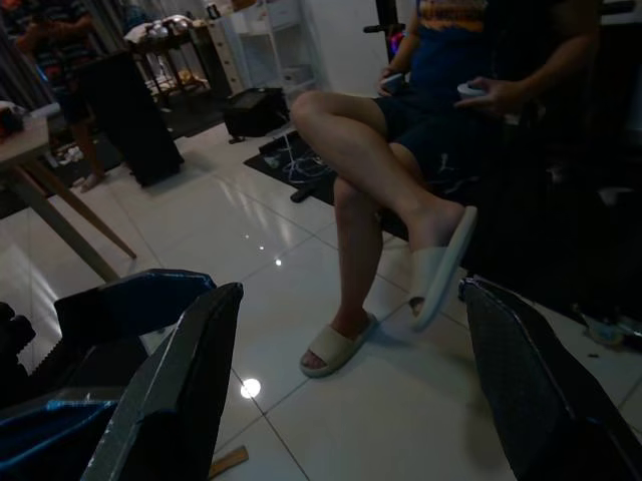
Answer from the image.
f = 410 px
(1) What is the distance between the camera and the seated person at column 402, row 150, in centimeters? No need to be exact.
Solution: 89 cm
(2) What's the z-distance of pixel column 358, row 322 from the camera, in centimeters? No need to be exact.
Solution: 112 cm
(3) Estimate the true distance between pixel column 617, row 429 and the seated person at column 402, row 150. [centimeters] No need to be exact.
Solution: 86 cm
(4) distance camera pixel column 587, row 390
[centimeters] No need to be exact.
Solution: 7 cm
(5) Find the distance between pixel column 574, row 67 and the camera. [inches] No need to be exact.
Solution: 37 in
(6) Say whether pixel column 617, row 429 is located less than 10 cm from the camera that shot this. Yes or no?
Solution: yes
